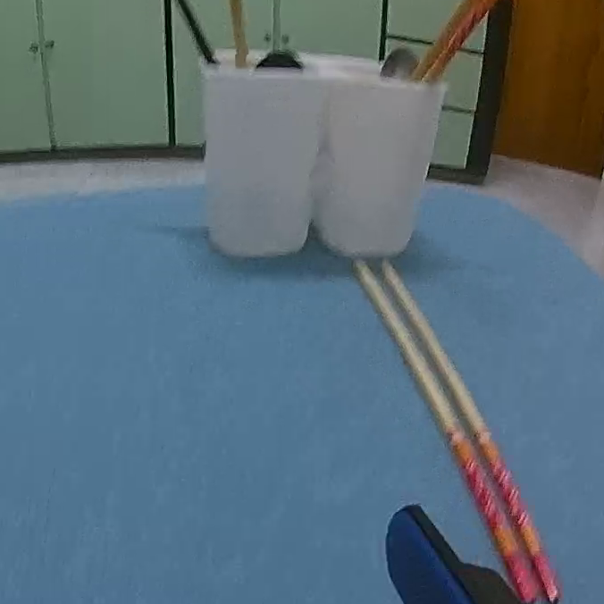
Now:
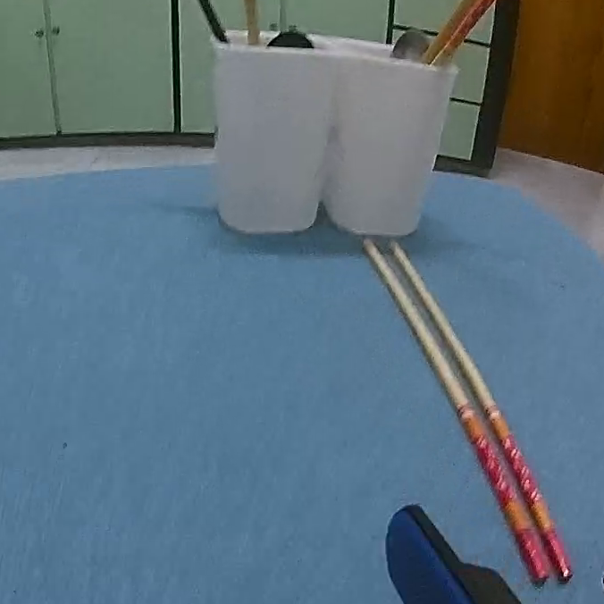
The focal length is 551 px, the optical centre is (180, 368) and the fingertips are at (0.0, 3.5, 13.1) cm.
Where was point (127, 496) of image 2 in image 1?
[121, 515]
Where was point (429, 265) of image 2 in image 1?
[420, 285]
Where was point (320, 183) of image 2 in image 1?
[310, 205]
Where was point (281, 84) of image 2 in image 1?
[270, 107]
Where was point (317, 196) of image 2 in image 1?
[308, 217]
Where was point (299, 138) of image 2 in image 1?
[289, 161]
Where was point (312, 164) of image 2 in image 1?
[302, 186]
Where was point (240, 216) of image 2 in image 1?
[231, 239]
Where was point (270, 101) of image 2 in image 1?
[259, 124]
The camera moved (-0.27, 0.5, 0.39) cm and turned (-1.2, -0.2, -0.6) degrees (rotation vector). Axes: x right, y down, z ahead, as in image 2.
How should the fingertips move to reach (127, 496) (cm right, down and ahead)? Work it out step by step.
In image 1: (121, 515)
Lens distortion: small
Without the rotation = (121, 515) rotated by (1.2, 0.2, 0.6) degrees = (122, 502)
Disparity in y = 502 - 496 = 6 px, too small to triangulate
Depth ≈ 19.9 cm
Right of the camera = (x - centre x) · depth / focal length = (127 - 180) · 19.9 / 551 = -1.9 cm
Down from the camera = (y - centre y) · depth / focal length = (496 - 368) · 19.9 / 551 = 4.6 cm
Offset = (right, down, depth) - fingertips = (-1.9, 4.6, 19.9) - (0.0, 3.5, 13.1) = (-1.9, 1.1, 6.8) cm
Between the fingers? no
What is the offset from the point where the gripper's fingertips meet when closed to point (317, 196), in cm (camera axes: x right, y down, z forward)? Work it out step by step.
In image 1: (308, 217)
Lens distortion: noticeable, but triangulation still works here
Without the rotation = (308, 217) rotated by (1.2, 0.2, 0.6) degrees = (312, 206)
Disparity in y = 206 - 196 = 10 px
Pixels from centre = 206 - 368 = -162 px
Depth = (focal length · move down - pixels from centre · move ahead) / disparity = (551 · 0.5 - (-162) · 0.39) / 10 = (275.5 - (-63.18)) / 10 = 338.68 / 10 = 33.9 cm
Right of the camera ≈ 8.9 cm
Down from the camera ≈ -11.3 cm
Offset = (right, down, depth) - fingertips = (8.9, -11.3, 33.9) - (0.0, 3.5, 13.1) = (8.9, -14.8, 20.8) cm
Between the fingers? no
